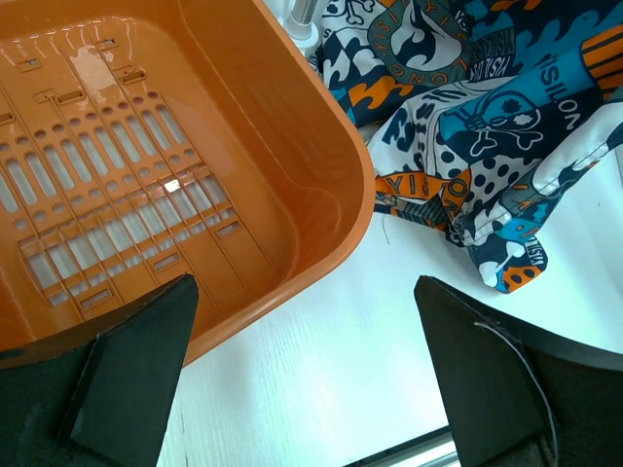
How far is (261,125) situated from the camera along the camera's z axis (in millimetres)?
352

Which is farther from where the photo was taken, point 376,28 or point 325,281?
point 376,28

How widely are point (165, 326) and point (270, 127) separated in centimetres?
25.8

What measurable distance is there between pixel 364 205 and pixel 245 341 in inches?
7.45

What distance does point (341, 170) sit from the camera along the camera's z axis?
27.3 centimetres

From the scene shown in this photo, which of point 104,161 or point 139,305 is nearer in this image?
point 139,305

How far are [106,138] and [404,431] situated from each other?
406 mm

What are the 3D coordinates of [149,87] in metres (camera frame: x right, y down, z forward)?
(-0.172, -0.158, 0.395)

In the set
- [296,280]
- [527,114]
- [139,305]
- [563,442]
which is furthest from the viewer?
[527,114]

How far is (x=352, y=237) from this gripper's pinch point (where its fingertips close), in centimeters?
8.9

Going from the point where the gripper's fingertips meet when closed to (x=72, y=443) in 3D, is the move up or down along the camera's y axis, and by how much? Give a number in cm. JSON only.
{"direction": "down", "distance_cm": 2.1}

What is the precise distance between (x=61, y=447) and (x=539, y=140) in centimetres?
34.9

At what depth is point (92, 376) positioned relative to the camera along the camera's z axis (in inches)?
3.07

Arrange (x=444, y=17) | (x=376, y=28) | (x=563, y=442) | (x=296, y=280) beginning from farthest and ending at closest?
(x=376, y=28) → (x=444, y=17) → (x=296, y=280) → (x=563, y=442)

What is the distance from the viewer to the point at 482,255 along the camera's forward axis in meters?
0.398

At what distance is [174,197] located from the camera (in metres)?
0.366

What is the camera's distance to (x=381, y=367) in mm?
377

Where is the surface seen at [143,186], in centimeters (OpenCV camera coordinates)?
(-16.2, -4.8, 36.1)

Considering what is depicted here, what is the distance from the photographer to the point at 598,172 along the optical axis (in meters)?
0.544

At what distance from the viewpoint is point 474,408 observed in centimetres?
10.0

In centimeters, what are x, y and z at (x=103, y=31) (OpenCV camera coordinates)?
(-22.1, -21.7, 39.6)

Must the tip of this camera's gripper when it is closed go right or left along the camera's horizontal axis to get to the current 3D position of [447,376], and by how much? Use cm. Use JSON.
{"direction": "right", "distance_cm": 4.4}

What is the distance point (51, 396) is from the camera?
0.066m

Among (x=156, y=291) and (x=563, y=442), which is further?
(x=156, y=291)

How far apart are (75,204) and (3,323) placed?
113 mm

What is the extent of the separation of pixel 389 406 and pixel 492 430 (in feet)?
0.991

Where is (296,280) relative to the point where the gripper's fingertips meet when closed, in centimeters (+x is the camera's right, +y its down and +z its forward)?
(-0.7, 0.5, 6.6)
